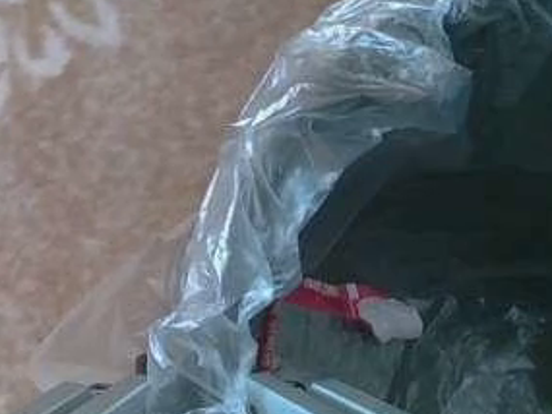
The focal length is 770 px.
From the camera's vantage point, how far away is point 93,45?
1.601ft

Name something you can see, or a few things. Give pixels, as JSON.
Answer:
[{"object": "red-tipped wrapper", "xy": [336, 306]}]

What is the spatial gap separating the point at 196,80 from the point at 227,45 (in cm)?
3.5

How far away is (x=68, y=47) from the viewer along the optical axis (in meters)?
0.483

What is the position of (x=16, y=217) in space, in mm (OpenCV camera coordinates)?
(-156, 7, 442)

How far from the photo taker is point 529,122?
0.782 ft

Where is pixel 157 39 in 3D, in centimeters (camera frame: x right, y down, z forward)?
(-7.9, -11.2, 50.1)

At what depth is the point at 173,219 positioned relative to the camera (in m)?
0.468

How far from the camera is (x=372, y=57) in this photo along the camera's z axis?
178mm

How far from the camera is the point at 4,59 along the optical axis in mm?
469

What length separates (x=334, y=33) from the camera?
7.15 inches

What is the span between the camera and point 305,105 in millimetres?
169

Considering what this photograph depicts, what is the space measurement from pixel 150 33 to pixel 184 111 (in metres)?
0.060
